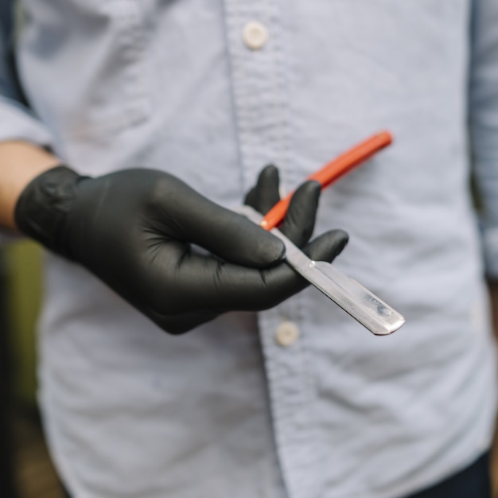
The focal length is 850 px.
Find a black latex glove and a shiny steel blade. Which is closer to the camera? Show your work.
Black latex glove: at (161, 243), depth ~ 45.6 cm
Shiny steel blade: at (338, 287), depth ~ 40.4 cm
Depths: 40.4 < 45.6
Closer to the camera: shiny steel blade
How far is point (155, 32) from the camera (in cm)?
50.7
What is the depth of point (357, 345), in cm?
52.4
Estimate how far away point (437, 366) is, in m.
0.56
